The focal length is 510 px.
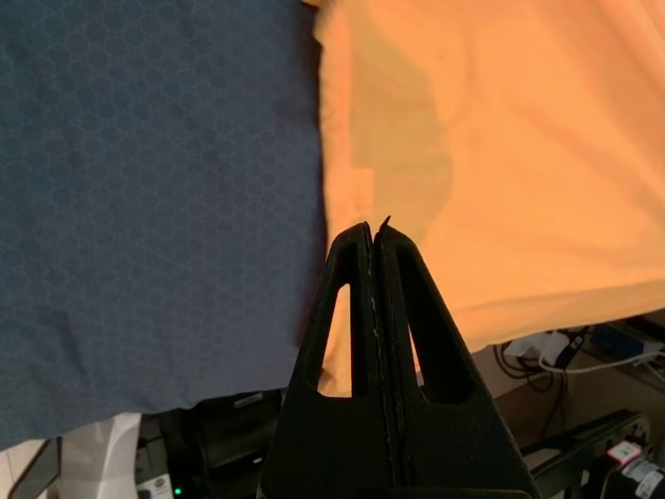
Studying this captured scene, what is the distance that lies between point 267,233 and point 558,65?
0.196 m

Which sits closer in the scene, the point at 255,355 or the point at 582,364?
the point at 255,355

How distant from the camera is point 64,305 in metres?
0.201

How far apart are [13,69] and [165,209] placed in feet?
0.228

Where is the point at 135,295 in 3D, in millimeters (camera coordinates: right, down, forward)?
(-83, 20, 216)

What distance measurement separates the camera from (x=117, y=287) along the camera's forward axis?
0.210m

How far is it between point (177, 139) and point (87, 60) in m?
0.041

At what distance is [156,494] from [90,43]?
2.259 ft

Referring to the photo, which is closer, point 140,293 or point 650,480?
point 140,293

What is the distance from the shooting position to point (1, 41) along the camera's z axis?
16.4cm

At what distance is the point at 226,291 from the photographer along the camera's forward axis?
0.240 meters

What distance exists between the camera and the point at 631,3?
0.292 meters

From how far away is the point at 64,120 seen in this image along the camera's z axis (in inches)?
7.07

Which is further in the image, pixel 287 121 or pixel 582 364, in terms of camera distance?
pixel 582 364

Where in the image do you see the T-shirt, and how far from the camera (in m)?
(570, 127), 0.319 m

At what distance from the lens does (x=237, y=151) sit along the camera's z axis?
0.709ft

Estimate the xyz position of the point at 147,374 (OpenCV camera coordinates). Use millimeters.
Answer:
(-87, 59, 240)

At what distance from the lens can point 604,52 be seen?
0.308m
